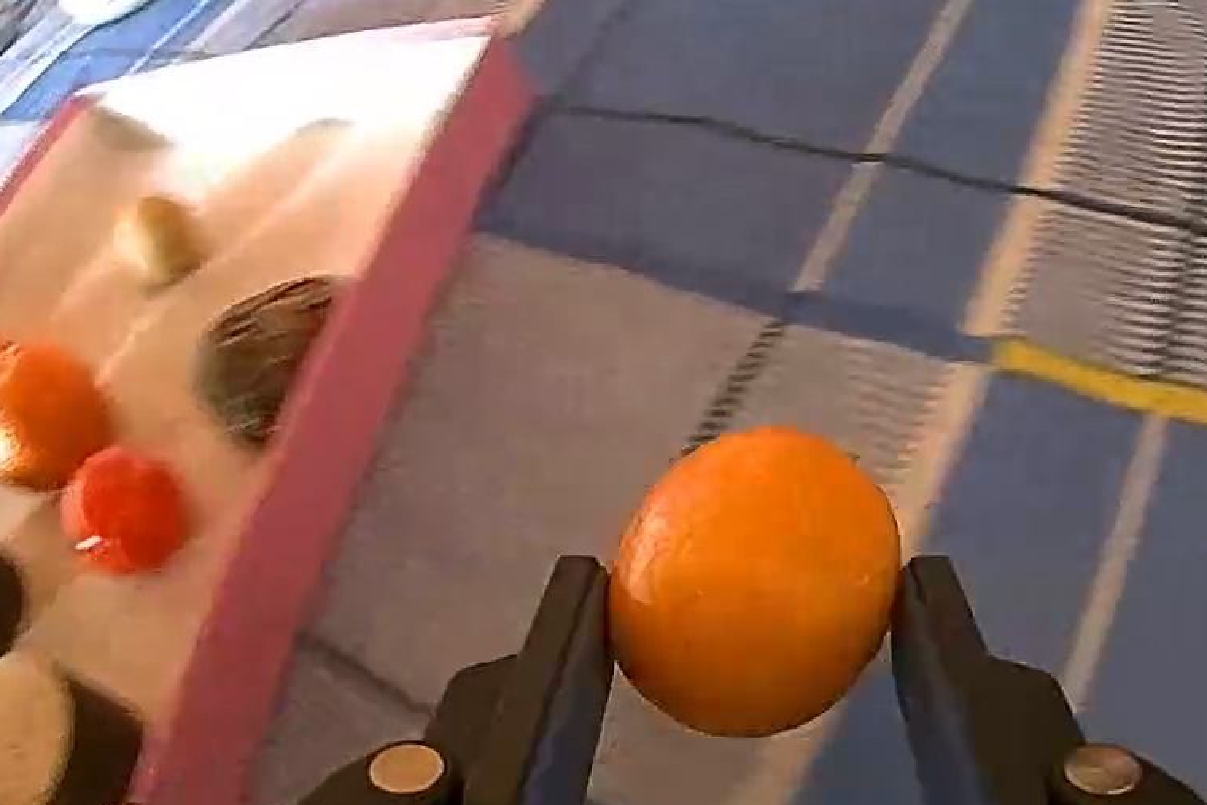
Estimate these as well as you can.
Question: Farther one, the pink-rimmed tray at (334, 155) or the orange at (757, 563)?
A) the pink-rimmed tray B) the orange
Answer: A

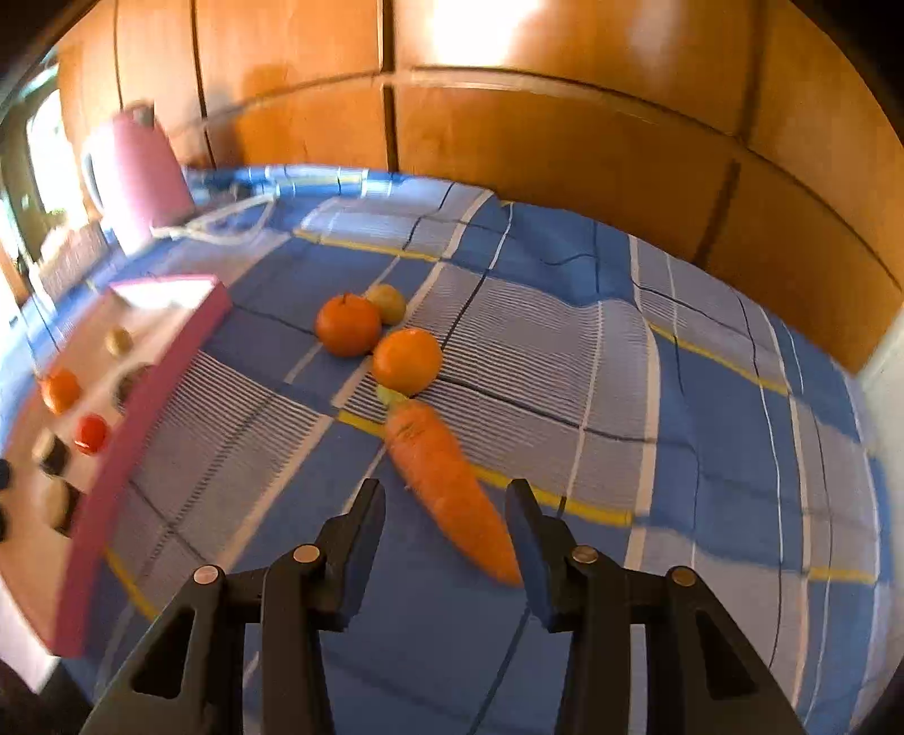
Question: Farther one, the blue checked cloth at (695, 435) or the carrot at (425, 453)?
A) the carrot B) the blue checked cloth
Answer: B

